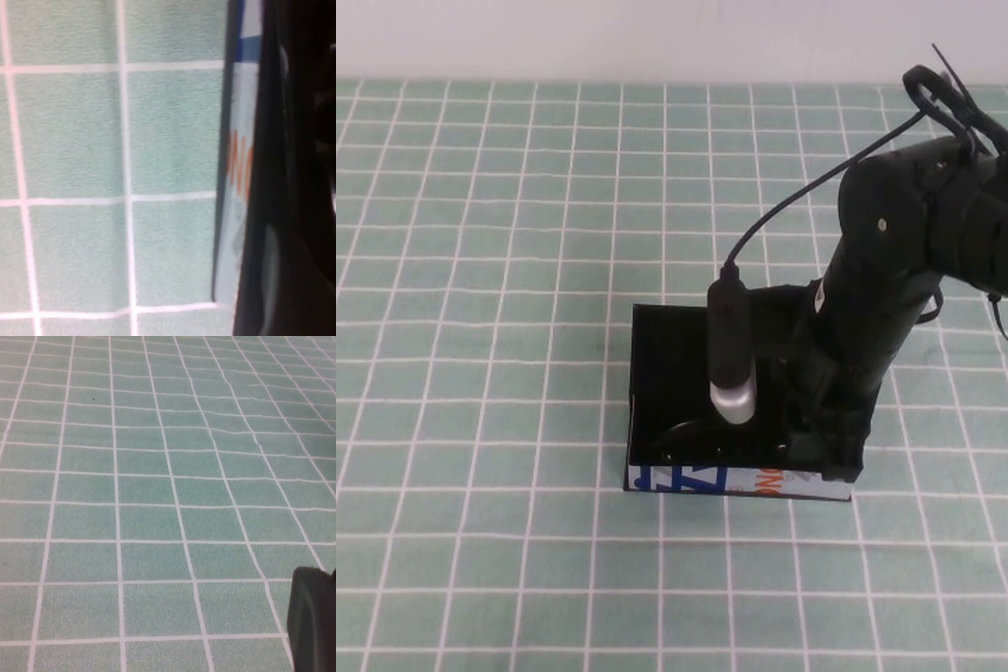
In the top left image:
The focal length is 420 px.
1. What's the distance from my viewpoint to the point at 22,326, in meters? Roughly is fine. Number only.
0.17
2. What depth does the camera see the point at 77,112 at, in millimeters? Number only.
151
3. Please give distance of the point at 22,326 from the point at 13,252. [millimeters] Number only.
32
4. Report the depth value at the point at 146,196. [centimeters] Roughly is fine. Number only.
16
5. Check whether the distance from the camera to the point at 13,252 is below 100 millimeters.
no
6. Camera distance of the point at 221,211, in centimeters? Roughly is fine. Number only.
16
